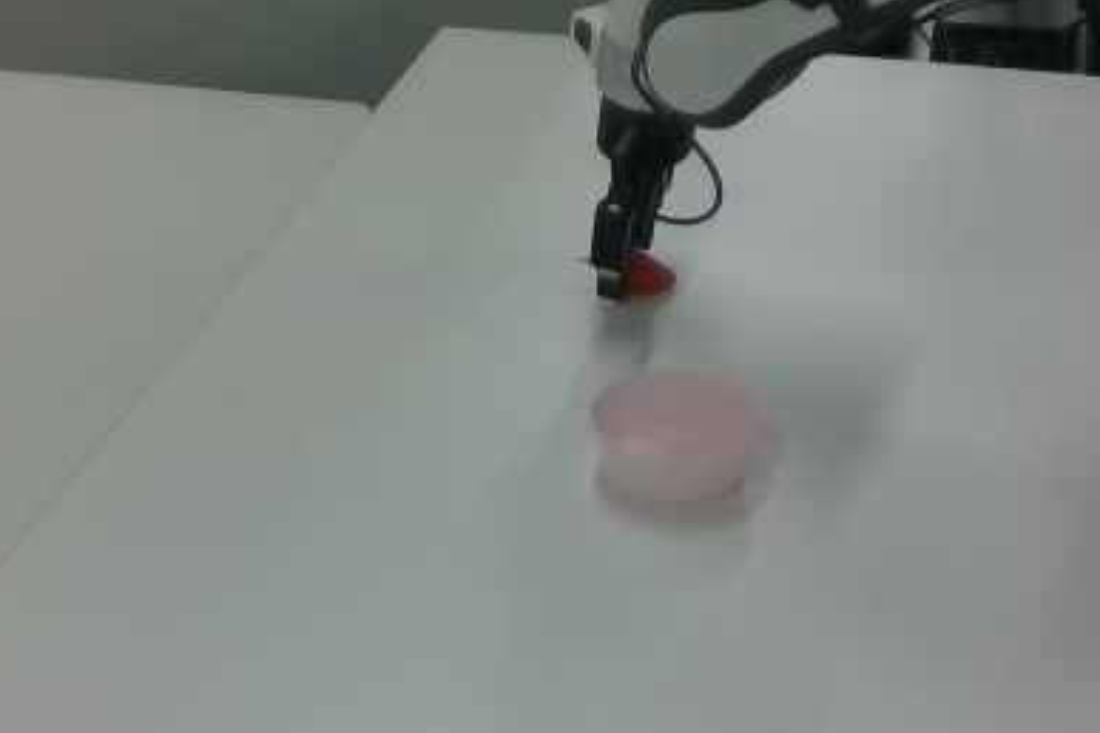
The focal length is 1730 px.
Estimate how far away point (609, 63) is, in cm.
128.0
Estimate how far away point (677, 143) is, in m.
1.313
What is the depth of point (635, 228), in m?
1.364
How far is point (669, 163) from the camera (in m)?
1.324
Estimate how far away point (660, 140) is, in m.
1.306
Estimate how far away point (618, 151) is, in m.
1.325
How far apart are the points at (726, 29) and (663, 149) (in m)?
0.210
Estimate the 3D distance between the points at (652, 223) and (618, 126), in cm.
14.6
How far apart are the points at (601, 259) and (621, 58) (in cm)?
16.4
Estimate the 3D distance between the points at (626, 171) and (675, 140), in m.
0.043
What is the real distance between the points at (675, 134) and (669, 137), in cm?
0.5
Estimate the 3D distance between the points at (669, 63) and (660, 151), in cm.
18.2
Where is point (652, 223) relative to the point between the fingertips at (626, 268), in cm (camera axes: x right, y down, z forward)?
2.2, -3.8, 0.4
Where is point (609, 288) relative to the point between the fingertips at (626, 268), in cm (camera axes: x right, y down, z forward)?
-2.0, 2.1, -3.8
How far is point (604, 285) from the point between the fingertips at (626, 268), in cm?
5.0
